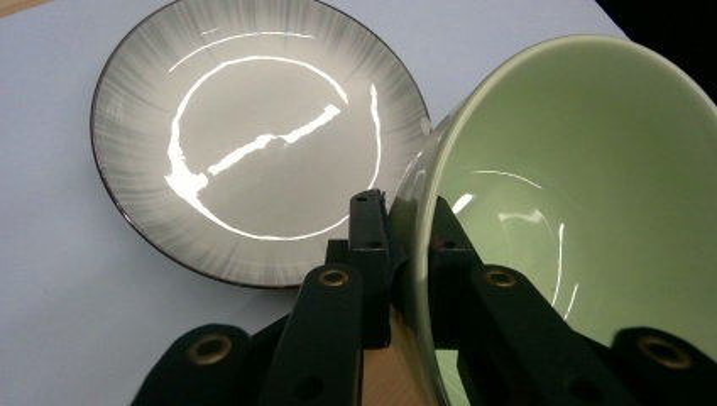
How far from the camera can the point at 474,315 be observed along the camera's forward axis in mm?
69

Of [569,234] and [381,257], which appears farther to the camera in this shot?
[569,234]

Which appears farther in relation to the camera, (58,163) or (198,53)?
(198,53)

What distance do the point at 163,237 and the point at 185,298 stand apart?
0.038 meters

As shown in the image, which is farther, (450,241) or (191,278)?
(191,278)

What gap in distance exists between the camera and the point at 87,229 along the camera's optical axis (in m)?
0.186

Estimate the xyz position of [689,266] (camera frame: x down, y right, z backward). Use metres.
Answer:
(0.025, 0.134, -0.147)

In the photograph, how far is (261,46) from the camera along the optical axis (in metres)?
0.233

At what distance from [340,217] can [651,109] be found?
0.152m

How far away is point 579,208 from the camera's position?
0.577 feet

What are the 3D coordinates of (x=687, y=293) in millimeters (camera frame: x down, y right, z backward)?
(36, 132, -147)

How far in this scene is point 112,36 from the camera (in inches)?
8.63

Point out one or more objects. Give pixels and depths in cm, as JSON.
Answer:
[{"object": "green bowl", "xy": [584, 212], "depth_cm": 17.5}, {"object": "white tabletop", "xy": [60, 246], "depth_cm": 18.0}, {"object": "grey plate", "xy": [254, 136], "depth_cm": 22.0}]

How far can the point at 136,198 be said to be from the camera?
17.5cm

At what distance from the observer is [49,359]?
167 mm

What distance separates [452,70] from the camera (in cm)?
29.1

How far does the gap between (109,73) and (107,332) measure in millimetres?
128
